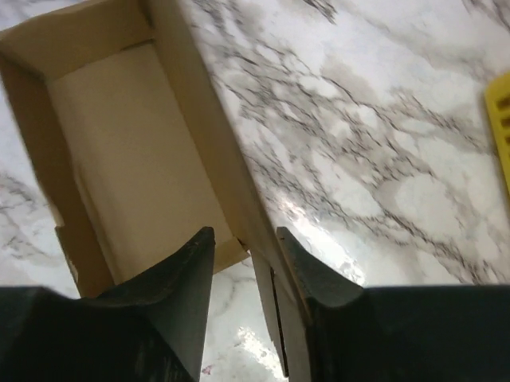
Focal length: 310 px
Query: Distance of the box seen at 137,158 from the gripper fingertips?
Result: 13.4 cm
